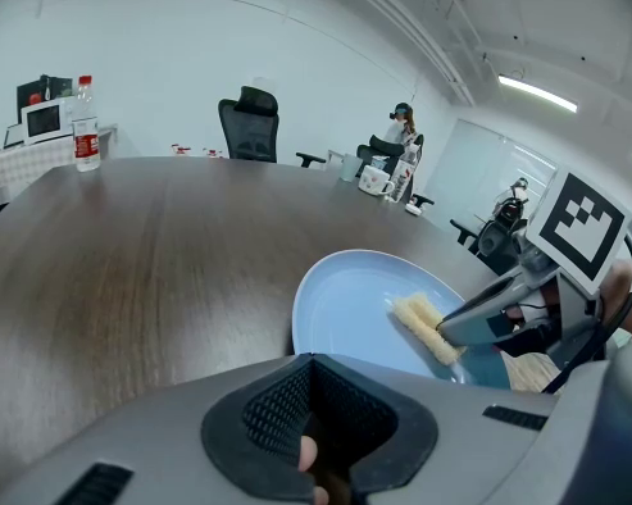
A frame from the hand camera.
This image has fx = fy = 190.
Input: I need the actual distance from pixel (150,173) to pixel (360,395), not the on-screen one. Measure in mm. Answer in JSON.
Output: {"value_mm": 553}
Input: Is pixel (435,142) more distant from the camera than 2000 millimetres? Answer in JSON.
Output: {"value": true}
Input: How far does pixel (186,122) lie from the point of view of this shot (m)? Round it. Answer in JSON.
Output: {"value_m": 1.75}
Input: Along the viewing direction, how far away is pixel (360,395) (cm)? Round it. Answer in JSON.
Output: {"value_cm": 7}
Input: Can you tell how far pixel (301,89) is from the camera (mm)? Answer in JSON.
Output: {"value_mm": 2220}
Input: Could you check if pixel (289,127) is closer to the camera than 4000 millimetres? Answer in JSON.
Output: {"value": true}
